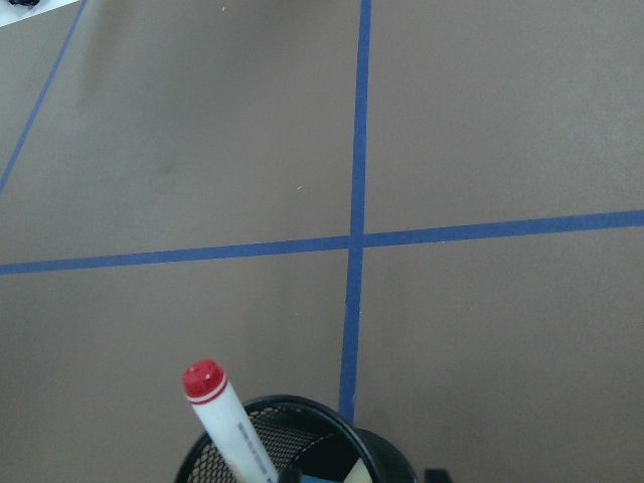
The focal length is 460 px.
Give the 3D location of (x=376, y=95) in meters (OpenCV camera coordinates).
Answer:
(0.043, -0.115, 0.369)

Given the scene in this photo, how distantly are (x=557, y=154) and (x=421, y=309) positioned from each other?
0.435 feet

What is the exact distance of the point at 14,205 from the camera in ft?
1.55

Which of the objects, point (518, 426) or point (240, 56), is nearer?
point (518, 426)

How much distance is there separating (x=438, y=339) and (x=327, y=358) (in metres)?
0.07

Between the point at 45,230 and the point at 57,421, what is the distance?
18.6 cm

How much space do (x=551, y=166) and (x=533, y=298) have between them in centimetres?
8.9

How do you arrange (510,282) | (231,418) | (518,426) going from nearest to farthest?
(231,418) < (518,426) < (510,282)

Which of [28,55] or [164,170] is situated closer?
[164,170]

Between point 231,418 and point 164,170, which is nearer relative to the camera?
point 231,418

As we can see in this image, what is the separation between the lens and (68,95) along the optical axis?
0.53 metres

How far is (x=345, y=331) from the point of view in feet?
0.96

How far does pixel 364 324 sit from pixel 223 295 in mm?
108

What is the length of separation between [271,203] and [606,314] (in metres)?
0.23

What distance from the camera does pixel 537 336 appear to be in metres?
0.25

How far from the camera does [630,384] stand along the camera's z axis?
22.8 cm

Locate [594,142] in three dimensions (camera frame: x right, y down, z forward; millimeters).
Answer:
(170, -61, 290)

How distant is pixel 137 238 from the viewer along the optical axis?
391 mm

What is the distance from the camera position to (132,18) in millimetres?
559

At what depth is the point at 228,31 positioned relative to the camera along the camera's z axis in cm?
47.8

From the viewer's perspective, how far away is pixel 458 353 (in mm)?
263

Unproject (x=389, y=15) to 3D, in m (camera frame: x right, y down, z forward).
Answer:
(0.059, -0.196, 0.405)

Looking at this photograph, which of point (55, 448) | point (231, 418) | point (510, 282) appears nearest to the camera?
point (231, 418)
